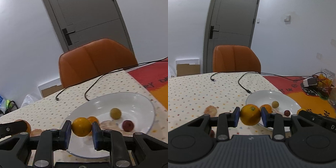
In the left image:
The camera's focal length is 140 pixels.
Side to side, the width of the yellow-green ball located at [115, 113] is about 1 inch.
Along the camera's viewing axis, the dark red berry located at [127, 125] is 10 inches out.
